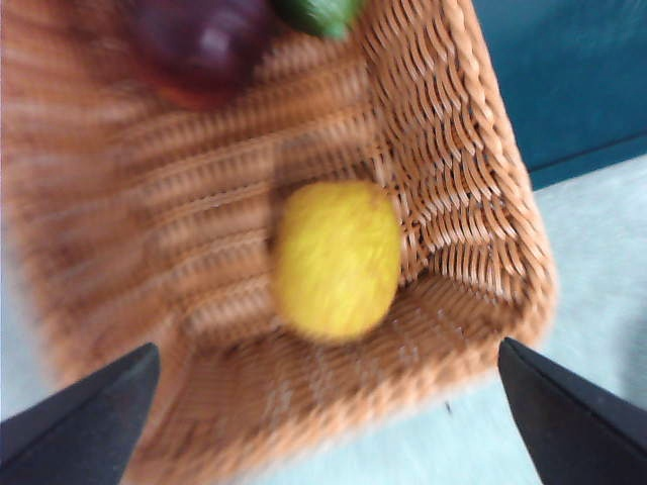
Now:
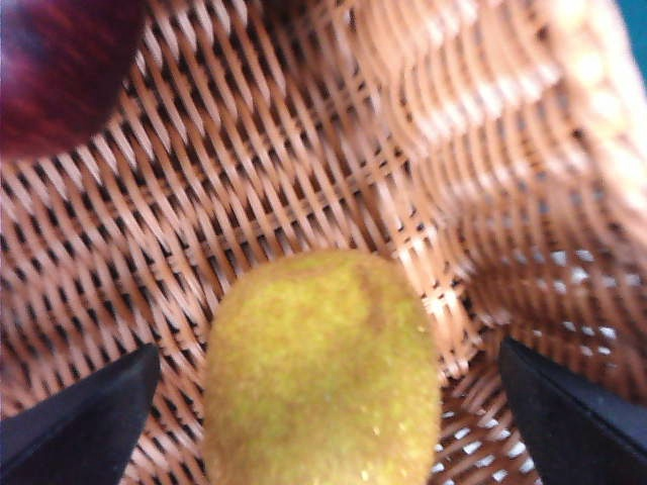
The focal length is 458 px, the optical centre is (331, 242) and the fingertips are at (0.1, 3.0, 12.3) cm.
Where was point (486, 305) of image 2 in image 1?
[432, 238]
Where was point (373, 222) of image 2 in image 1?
[369, 180]
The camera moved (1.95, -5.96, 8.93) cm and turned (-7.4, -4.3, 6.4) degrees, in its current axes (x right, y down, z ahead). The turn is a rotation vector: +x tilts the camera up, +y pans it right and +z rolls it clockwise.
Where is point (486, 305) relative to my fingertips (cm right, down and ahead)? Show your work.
Same point in image 1: (432, 238)
Lens distortion: small
Corrected for the turn = (432, 238) rotated by (7.4, 4.3, -6.4) degrees = (466, 164)
Shift in y = 164 − 305 = -141 px
Pixels from centre = 164 − 242 = -78 px
Depth = (focal length × move down − pixels from centre × move ahead) ÷ shift = (458 × (-5.96) − (-78) × 8.93) ÷ (-141) = (-2729.68 − (-696.54)) ÷ (-141) = -2033.14 ÷ (-141) = 14.4 cm
Right of the camera = (x − centre x) × depth ÷ focal length = (486 − 331) × 14.4 ÷ 458 = 4.9 cm
Down from the camera = (y − centre y) × depth ÷ focal length = (305 − 242) × 14.4 ÷ 458 = 2.0 cm
From the fingertips = (right, down, depth) − fingertips = (4.9, 2.0, 14.4) − (0.1, 3.0, 12.3) = (4.8, -1.0, 2.1) cm
If I closed now, would that point be between the fingertips? no
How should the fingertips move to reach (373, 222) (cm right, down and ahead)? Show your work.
Same point in image 1: (369, 180)
Lens distortion: small
Corrected for the turn = (369, 180) rotated by (7.4, 4.3, -6.4) degrees = (395, 112)
Shift in y = 112 − 222 = -110 px
Pixels from centre = 112 − 242 = -130 px
Depth = (focal length × move down − pixels from centre × move ahead) ÷ shift = (458 × (-5.96) − (-130) × 8.93) ÷ (-110) = (-2729.68 − (-1160.9)) ÷ (-110) = -1568.78 ÷ (-110) = 14.3 cm
Right of the camera = (x − centre x) × depth ÷ focal length = (373 − 331) × 14.3 ÷ 458 = 1.3 cm
Down from the camera = (y − centre y) × depth ÷ focal length = (222 − 242) × 14.3 ÷ 458 = -0.6 cm
From the fingertips = (right, down, depth) − fingertips = (1.3, -0.6, 14.3) − (0.1, 3.0, 12.3) = (1.2, -3.6, 2.0) cm
If I closed now, would that point be between the fingertips? no
